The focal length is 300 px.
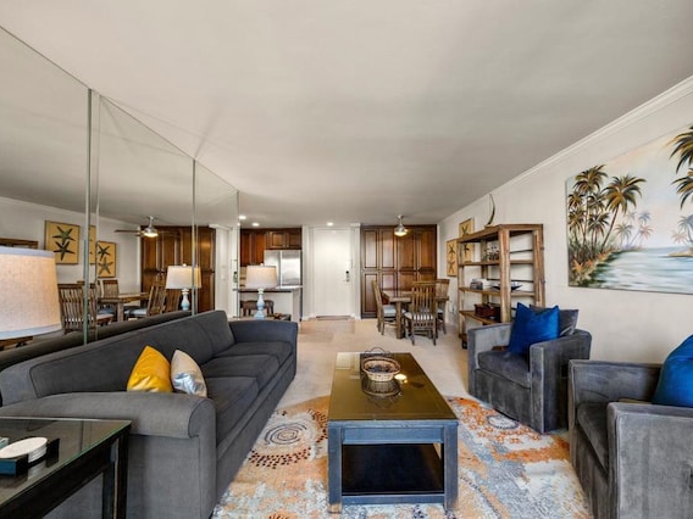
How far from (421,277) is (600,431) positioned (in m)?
6.01

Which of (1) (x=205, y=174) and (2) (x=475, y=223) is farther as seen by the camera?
(2) (x=475, y=223)

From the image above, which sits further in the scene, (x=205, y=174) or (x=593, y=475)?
(x=205, y=174)

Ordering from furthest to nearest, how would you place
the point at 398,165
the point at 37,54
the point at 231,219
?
the point at 231,219 > the point at 398,165 > the point at 37,54

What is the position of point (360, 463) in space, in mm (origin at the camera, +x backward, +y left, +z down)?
(-1735, -87, 1184)

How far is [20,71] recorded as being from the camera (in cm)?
177

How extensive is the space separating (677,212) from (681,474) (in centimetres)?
162

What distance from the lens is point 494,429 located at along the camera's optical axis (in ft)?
7.17

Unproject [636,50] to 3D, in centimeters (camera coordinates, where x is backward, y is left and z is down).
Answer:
(-152, -152, -110)

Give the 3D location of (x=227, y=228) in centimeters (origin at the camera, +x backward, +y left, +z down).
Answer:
(-481, 187, -50)

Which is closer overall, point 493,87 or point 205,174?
point 493,87

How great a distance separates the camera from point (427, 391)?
1.82 meters

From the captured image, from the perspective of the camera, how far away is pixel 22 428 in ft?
3.75

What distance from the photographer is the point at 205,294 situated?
5299mm

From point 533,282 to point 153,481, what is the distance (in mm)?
3596

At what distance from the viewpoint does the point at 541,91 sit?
1.90 meters

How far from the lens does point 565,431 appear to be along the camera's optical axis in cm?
212

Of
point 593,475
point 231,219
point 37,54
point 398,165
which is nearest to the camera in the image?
point 593,475

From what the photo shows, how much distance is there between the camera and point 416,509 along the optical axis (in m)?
1.49

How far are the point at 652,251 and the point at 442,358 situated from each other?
2.57m

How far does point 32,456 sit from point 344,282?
22.4 feet

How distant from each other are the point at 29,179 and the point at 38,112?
485 mm

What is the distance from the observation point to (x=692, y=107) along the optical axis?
5.83 ft
